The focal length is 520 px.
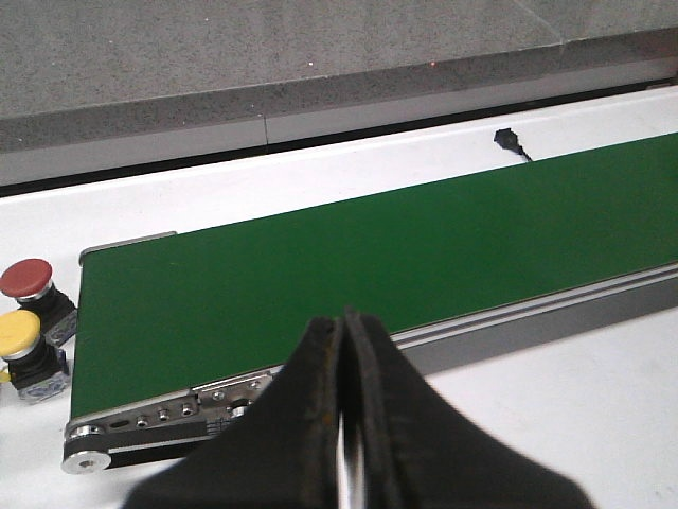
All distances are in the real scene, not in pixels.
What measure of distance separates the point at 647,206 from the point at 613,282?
108 mm

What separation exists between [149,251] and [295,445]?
1.319ft

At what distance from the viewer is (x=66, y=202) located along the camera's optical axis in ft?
1.91

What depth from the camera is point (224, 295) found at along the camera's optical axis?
0.41m

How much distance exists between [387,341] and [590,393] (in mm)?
391

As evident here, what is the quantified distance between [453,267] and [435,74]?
0.29 m

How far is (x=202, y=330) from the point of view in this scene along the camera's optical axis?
38.2cm

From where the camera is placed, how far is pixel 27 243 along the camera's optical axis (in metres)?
0.54

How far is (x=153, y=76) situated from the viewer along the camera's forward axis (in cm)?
58.7

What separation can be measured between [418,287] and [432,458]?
35.1cm

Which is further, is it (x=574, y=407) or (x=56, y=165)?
(x=56, y=165)

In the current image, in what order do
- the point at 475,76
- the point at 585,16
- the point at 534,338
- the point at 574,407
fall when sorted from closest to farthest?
the point at 574,407
the point at 534,338
the point at 475,76
the point at 585,16

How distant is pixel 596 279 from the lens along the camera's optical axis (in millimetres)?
415

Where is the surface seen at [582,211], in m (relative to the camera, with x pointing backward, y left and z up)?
(-0.473, -0.218, 0.019)

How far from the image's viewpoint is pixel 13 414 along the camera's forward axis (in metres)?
0.41

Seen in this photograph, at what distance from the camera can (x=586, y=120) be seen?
2.239ft

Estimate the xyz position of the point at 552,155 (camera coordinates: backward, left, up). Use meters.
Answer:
(-0.635, -0.257, 0.094)

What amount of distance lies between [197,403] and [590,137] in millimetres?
562

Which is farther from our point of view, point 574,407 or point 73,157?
point 73,157

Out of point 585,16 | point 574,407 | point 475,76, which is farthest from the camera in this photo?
point 585,16

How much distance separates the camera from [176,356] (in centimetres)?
36.6

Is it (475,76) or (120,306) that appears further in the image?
(475,76)

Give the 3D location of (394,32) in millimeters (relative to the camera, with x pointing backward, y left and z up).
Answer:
(-666, -70, 254)
